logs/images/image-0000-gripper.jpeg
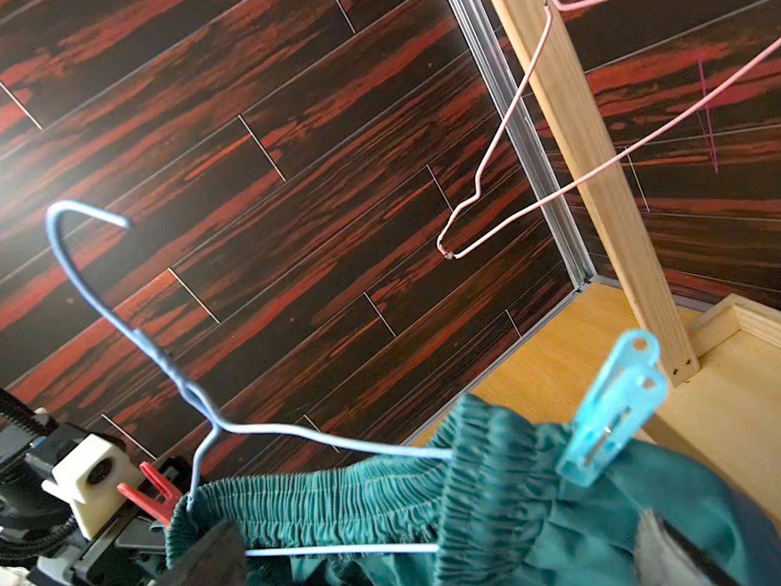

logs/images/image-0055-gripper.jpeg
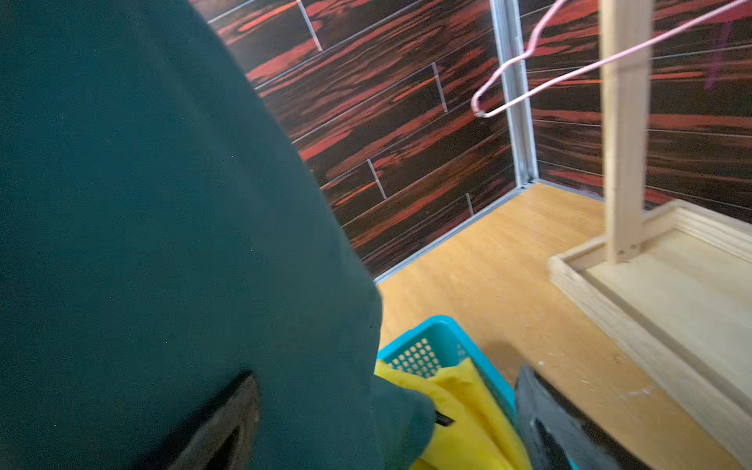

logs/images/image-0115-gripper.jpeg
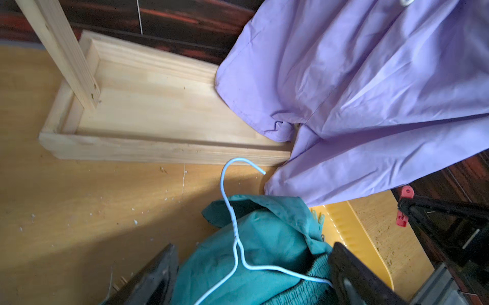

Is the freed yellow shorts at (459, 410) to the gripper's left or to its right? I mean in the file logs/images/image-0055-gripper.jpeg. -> right
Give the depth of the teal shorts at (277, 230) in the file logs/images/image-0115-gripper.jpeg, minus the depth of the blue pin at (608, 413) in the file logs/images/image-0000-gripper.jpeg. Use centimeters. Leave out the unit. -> 10.5
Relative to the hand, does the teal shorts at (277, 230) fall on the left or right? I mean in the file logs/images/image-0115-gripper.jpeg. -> right
